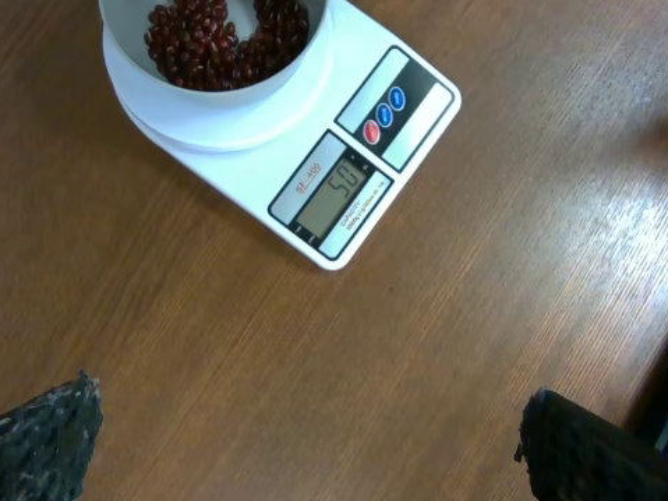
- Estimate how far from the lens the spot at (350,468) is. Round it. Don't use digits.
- thirty centimetres
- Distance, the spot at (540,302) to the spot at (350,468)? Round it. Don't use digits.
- seventeen centimetres
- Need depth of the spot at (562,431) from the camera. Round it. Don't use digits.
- nine centimetres
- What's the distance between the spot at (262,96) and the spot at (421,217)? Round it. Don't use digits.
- thirteen centimetres
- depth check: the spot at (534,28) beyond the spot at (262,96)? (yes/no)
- yes
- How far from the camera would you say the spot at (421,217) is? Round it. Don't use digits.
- thirty-two centimetres
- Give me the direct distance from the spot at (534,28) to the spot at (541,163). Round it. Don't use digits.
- ten centimetres
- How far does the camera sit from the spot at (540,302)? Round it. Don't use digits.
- thirty-two centimetres
